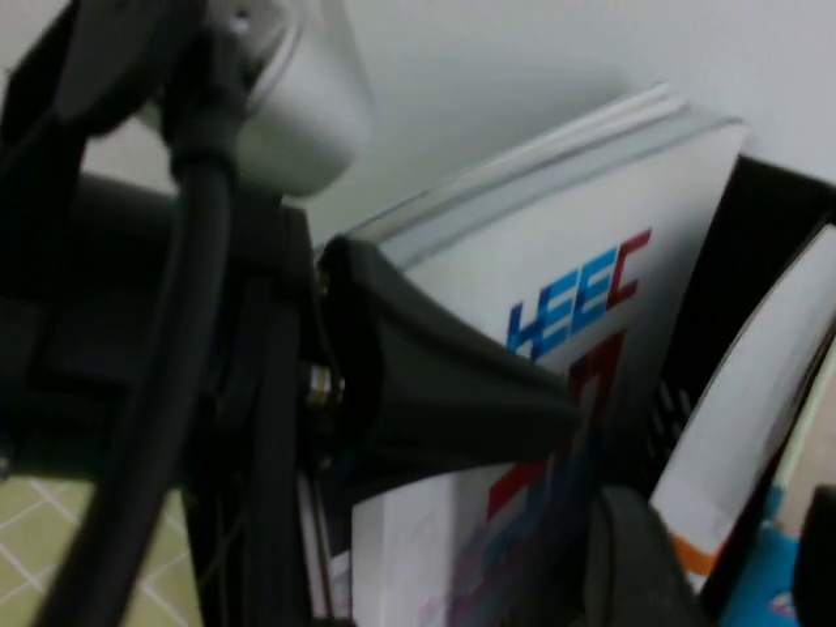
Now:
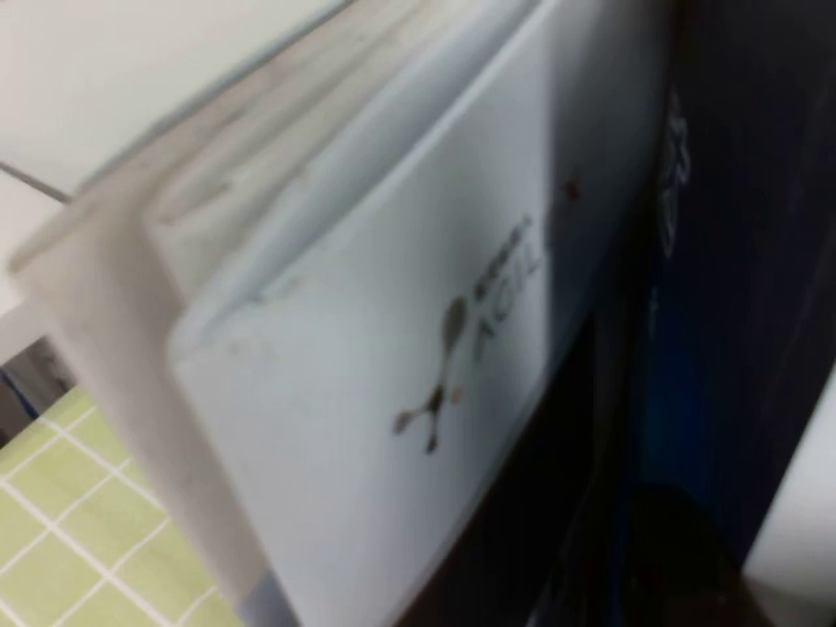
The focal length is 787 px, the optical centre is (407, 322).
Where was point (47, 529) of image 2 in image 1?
[45, 500]
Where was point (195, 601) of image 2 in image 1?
[160, 568]
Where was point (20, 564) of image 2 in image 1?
[20, 523]
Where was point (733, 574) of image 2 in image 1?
on the gripper
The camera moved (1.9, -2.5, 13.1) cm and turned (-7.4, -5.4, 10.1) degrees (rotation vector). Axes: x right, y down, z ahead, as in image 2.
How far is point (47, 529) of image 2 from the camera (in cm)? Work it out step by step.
In image 1: (45, 500)
Lens distortion: small
Corrected for the turn = (45, 500) rotated by (7.4, 5.4, -10.1) degrees = (164, 442)
Shift in x = 164 - 47 = 117 px
Pixels from centre = 164 - 407 = -243 px
Depth = (focal length × move right - pixels from centre × move ahead) / shift = (787 × 1.9 - (-243) × 13.1) / 117 = (1495.3 - (-3183.3)) / 117 = 4678.6 / 117 = 40.0 cm
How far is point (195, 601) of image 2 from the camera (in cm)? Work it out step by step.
In image 1: (160, 568)
Lens distortion: small
Corrected for the turn = (160, 568) rotated by (7.4, 5.4, -10.1) degrees = (281, 487)
Shift in y = 487 - 601 = -114 px
Pixels from centre = 487 - 322 = 165 px
Depth = (focal length × move down - pixels from centre × move ahead) / shift = (787 × (-2.5) - 165 × 13.1) / (-114) = (-1967.5 - 2161.5) / (-114) = -4129 / (-114) = 36.2 cm
